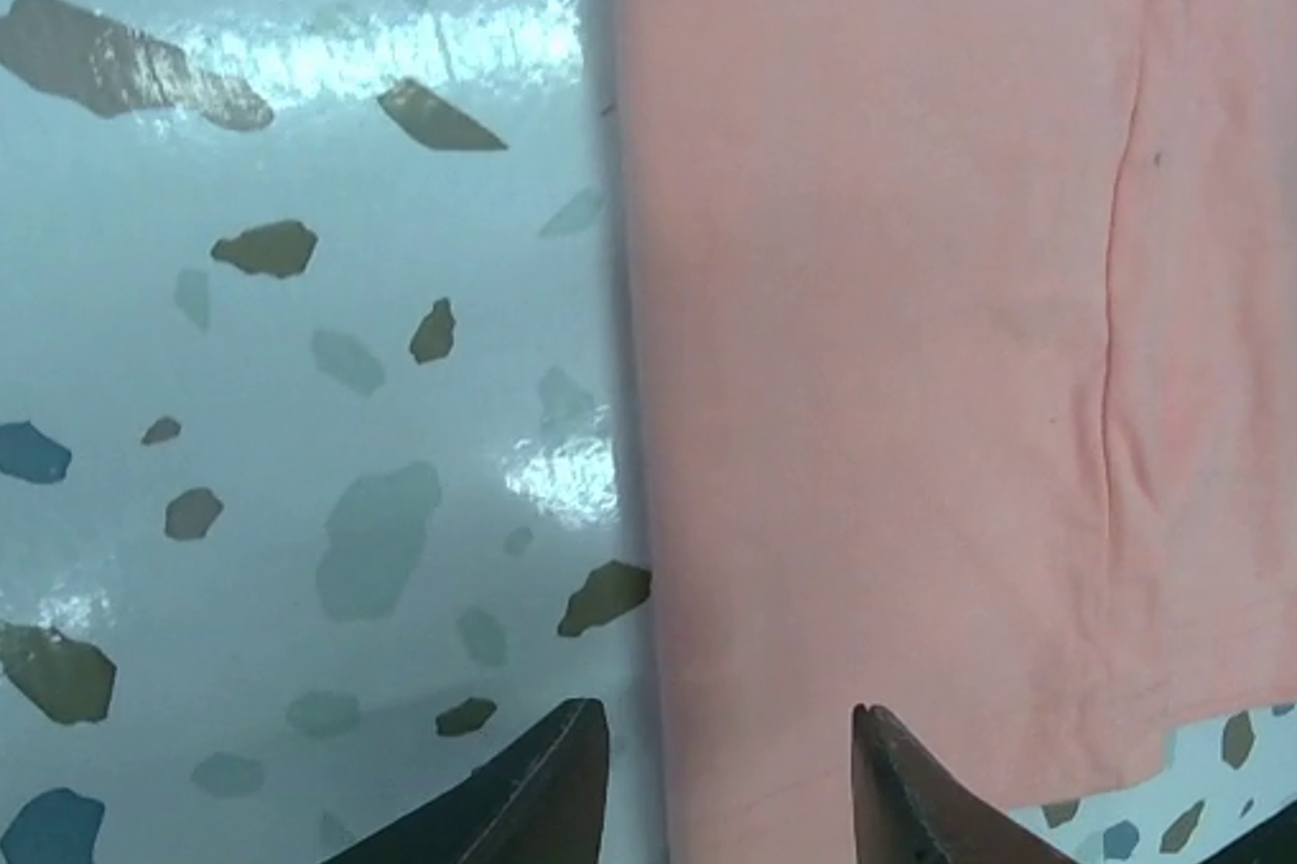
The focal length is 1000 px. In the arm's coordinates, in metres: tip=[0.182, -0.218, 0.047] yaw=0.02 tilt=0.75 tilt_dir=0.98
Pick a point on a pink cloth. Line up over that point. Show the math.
Pink cloth: at (1015, 228)
Spot straight below the gripper: (630, 641)
Gap right in the image: about 0.084 m
Gap up in the image: about 0.075 m
Image right, in the arm's axes = (cos(yaw), sin(yaw)) = (cos(0.02), sin(0.02)) = (1.000, 0.020)
Image up, in the arm's axes = (-sin(yaw), cos(yaw)) = (-0.020, 1.000)
Move = gap right * image right + gap up * image up = 0.084 * (1.000, 0.020) + 0.075 * (-0.020, 1.000) = (0.083, 0.077) m
New position = tip + move = (0.182, -0.218) + (0.083, 0.077) = (0.265, -0.141) m
Distance to move = sqrt(0.083^2 + 0.077^2) = 0.113 m
Already lined up (within 0.02 m)? 0.113 >= 0.02, so no
